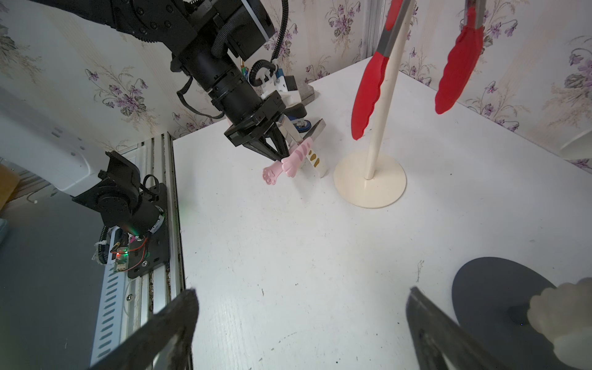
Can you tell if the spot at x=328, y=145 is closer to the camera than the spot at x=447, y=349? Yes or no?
No.
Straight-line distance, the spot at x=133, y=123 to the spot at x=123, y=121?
Somewhere around 22 mm.
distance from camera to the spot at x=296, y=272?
Around 338 mm.
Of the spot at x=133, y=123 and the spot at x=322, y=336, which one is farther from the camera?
I'd go with the spot at x=133, y=123.
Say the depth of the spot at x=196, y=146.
571 mm.
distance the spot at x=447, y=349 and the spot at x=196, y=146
618 mm
